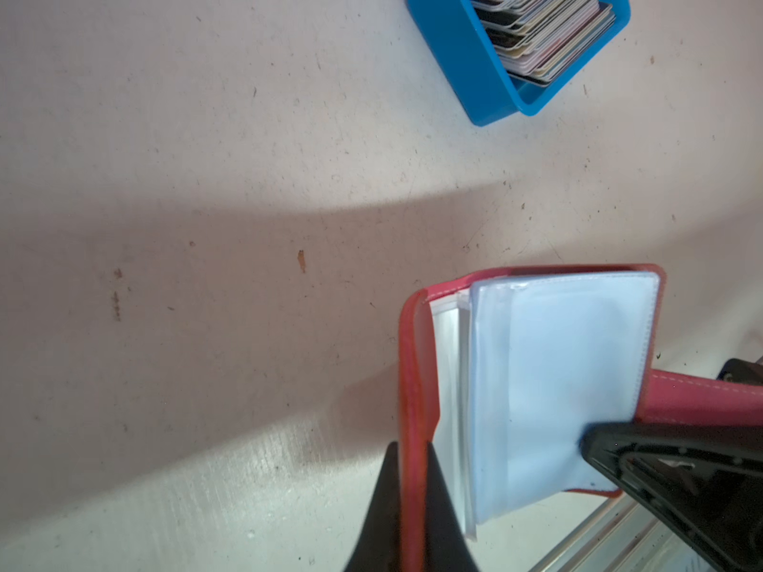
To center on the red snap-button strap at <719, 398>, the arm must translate right.
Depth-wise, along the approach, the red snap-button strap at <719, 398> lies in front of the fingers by 1.2 inches.
